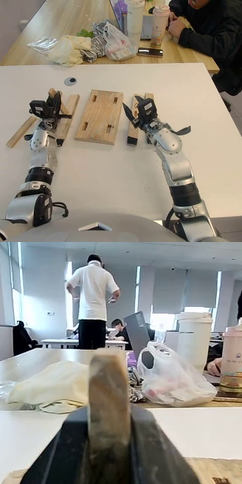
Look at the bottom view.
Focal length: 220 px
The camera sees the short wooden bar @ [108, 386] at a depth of 0.064 m.
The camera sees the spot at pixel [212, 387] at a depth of 0.448 m.
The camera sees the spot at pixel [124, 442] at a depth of 0.064 m.
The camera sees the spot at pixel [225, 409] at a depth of 0.364 m.
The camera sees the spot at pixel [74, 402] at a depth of 0.339 m.
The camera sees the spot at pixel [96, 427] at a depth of 0.063 m.
